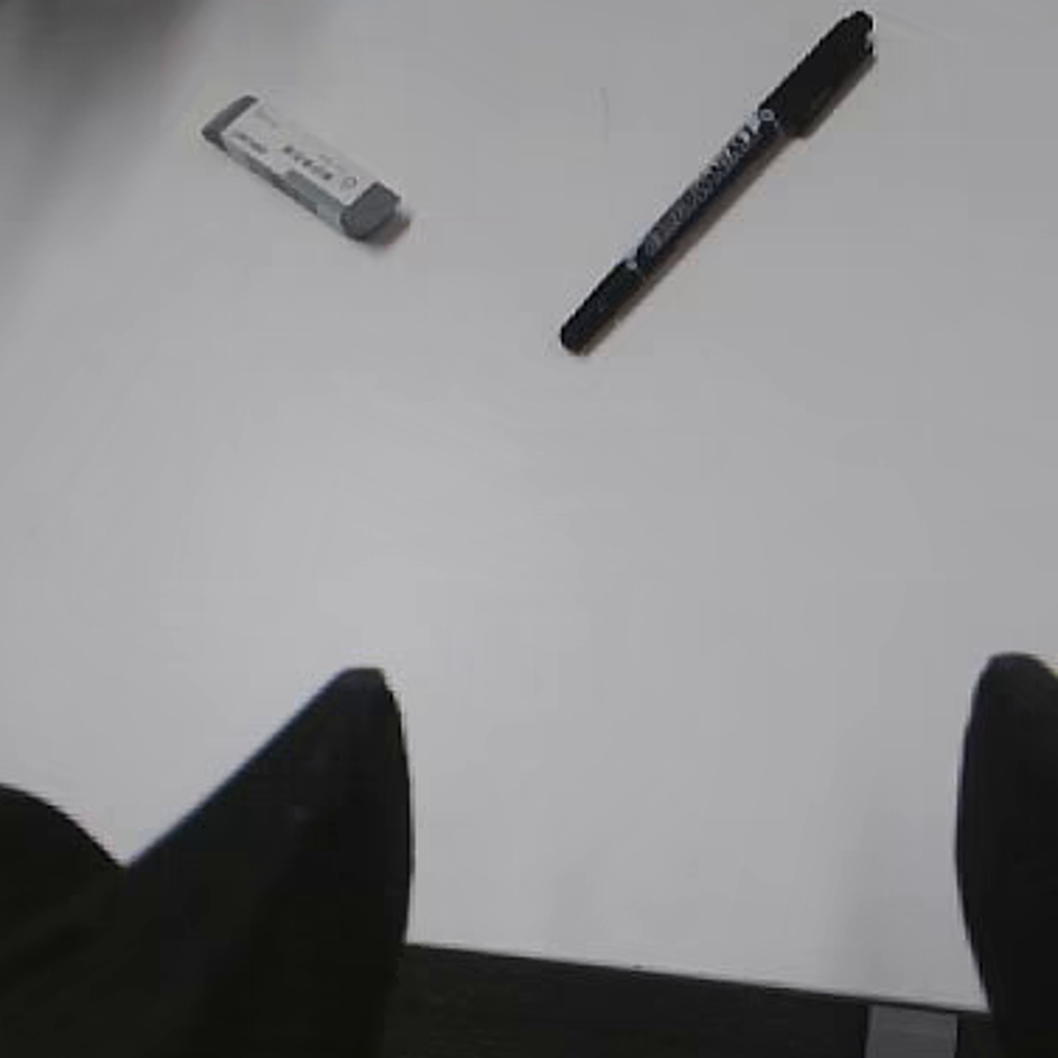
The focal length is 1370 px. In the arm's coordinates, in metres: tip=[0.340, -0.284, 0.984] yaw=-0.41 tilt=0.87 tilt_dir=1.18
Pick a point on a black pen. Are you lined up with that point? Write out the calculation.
Black pen: at (789, 113)
Spot straight below the gripper: (695, 993)
Error right in the picture ≈ 0.029 m
Error up in the picture ≈ 0.233 m
Picture right, in the arm's axes = (cos(yaw), sin(yaw)) = (cos(-0.41), sin(-0.41)) = (0.917, -0.399)
Picture up, in the arm's axes = (-sin(yaw), cos(yaw)) = (0.399, 0.917)
Move = error right × picture right + error up × picture up = 0.029 × (0.917, -0.399) + 0.233 × (0.399, 0.917) = (0.120, 0.202) m
Target = tip + move = (0.340, -0.284) + (0.120, 0.202) = (0.460, -0.082) m
Distance to move = √(0.120² + 0.202²) = 0.235 m
Lined up (within 0.02 m)? 0.235 ≥ 0.02, so no
